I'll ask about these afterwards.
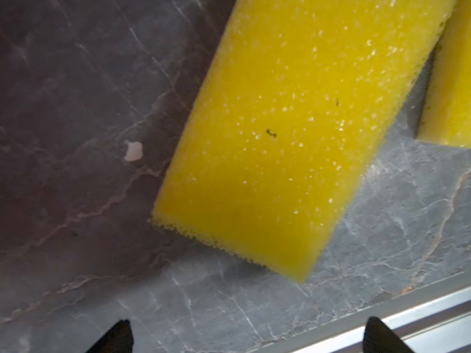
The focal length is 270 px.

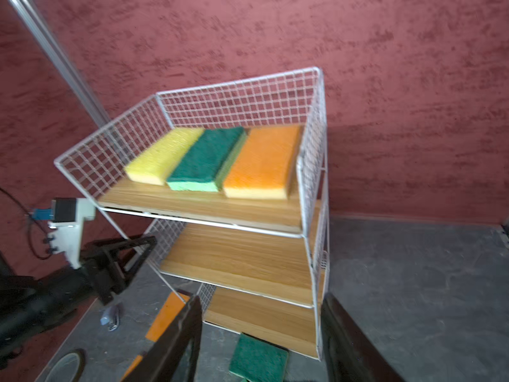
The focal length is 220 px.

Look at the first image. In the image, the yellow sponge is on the right.
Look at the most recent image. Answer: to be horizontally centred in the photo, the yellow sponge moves right.
